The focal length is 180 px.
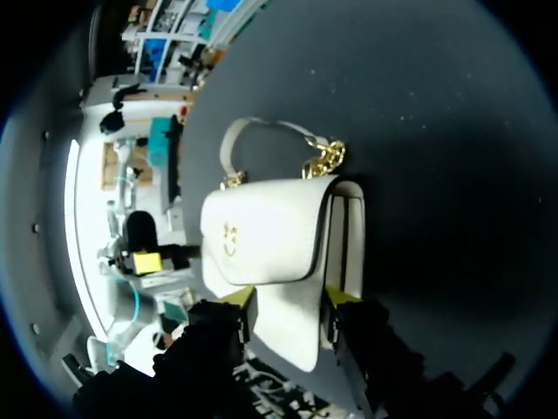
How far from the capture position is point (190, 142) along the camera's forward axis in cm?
49.8

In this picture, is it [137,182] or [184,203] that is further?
[137,182]

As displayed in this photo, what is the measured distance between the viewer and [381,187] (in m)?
0.110

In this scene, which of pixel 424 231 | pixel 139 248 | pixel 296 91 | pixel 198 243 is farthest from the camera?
pixel 198 243

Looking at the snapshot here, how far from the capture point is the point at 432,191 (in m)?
0.084

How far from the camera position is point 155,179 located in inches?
77.87

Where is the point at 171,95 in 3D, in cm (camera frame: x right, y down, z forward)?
(-202.0, -211.2, 223.1)

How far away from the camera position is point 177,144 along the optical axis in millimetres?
1109

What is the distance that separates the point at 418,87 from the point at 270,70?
0.182 m

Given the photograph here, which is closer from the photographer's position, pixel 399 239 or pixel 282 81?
pixel 399 239

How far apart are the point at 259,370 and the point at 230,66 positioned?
142.6 centimetres

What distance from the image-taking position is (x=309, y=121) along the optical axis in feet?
0.490

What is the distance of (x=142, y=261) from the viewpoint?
173 millimetres

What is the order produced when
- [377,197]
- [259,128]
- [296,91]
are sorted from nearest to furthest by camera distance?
[377,197] < [296,91] < [259,128]

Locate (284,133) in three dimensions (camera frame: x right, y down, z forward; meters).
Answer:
(-0.003, -0.085, 0.175)

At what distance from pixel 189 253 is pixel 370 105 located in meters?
0.317

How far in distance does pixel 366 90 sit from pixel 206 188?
0.362 meters

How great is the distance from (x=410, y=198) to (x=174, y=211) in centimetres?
269.4

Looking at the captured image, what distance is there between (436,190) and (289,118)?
147mm

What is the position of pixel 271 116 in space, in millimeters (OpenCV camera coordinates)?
(-18, -114, 188)

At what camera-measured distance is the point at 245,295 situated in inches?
3.72

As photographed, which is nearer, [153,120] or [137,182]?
[153,120]

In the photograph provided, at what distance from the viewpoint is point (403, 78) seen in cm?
8.1
